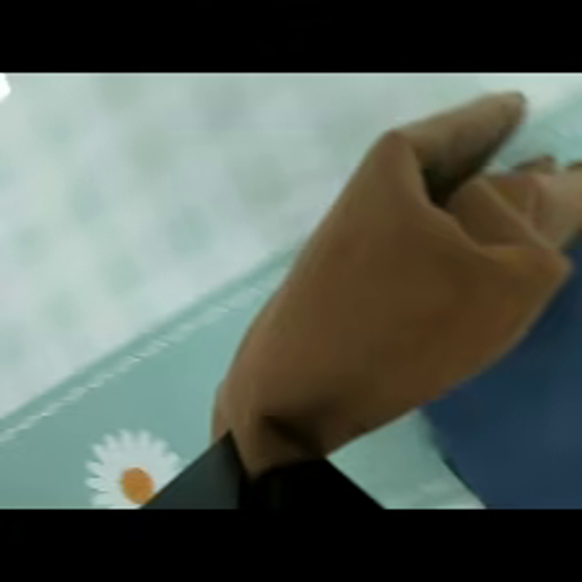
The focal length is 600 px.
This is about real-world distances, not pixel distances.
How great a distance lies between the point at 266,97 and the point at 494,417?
320mm

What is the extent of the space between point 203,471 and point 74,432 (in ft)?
1.681

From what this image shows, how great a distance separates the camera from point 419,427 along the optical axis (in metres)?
0.509

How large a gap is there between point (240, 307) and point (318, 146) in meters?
0.156

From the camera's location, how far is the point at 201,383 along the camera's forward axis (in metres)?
0.571

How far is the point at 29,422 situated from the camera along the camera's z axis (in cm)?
64.5

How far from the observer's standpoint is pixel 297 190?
20.11 inches

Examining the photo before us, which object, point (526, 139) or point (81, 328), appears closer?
point (526, 139)

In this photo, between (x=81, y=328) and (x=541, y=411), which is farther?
(x=81, y=328)

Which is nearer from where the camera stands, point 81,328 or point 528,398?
point 528,398

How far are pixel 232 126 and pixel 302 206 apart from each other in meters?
0.095

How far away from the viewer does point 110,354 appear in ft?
1.966

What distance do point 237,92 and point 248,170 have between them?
0.066 m

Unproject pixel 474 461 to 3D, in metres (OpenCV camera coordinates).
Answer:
(0.174, 0.109, 0.470)

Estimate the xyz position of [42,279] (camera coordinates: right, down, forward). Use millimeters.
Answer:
(-215, -45, 610)

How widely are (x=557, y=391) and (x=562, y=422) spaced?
0.080 feet

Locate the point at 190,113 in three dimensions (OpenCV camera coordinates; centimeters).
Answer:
(-5.5, -18.8, 53.1)

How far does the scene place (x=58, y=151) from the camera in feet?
1.906

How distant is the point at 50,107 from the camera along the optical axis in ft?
1.888

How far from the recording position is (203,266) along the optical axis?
551 millimetres

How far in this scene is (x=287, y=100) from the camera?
0.502 metres
